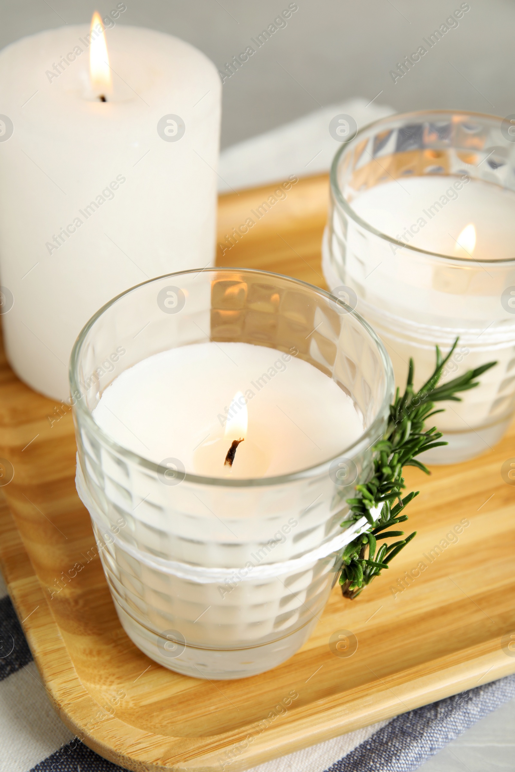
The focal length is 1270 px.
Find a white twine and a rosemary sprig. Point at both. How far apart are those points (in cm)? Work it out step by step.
White twine: at (221, 573), depth: about 31.7 cm
Rosemary sprig: at (390, 473), depth: about 32.4 cm
Gap across the image: about 5.0 cm
Depth gap = 32.4 - 31.7 = 0.7 cm
Straight-line distance = sqrt(gap across the image^2 + depth gap^2) = sqrt(5.0^2 + 0.7^2) = 5.0 cm
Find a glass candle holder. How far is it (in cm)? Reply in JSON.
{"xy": [221, 528], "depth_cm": 30.9}
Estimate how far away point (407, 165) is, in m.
0.467
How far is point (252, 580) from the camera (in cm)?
32.0
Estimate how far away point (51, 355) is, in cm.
43.6
